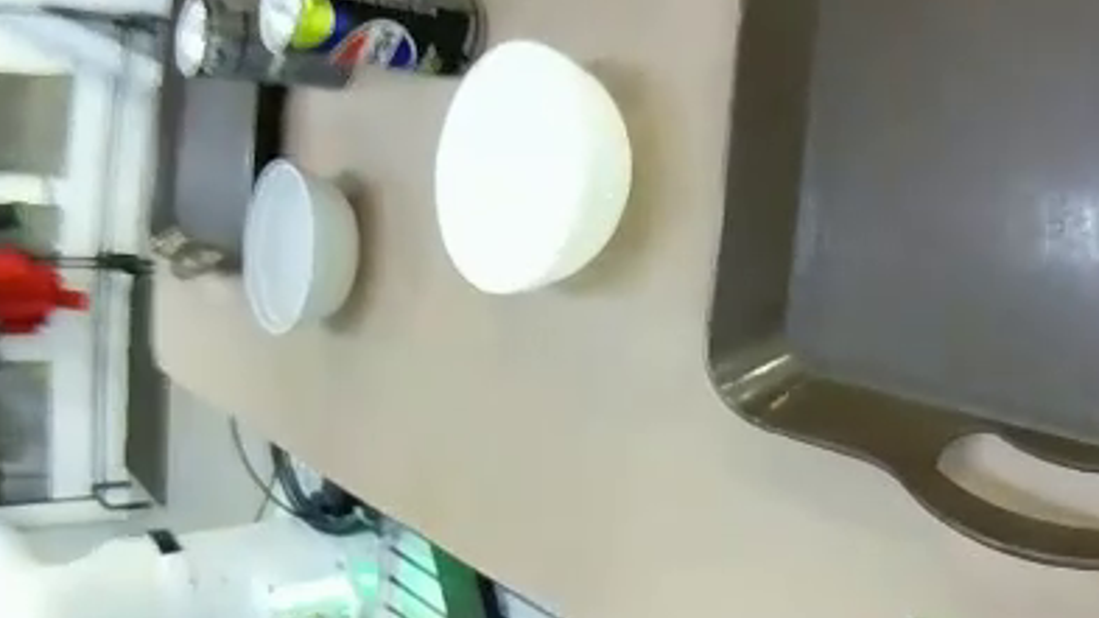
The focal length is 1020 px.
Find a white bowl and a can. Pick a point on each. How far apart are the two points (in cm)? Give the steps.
White bowl: pixel (297, 272), depth: about 63.2 cm
Can: pixel (353, 15), depth: about 48.0 cm
Offset in the image plane: about 13.6 cm
Depth offset = 63.2 - 48.0 = 15.2 cm
Distance = sqrt(offset in the image plane^2 + depth offset^2) = sqrt(13.6^2 + 15.2^2) = 20.4 cm
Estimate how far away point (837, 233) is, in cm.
36.4
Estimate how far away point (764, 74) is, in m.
0.37
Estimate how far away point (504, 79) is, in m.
0.44
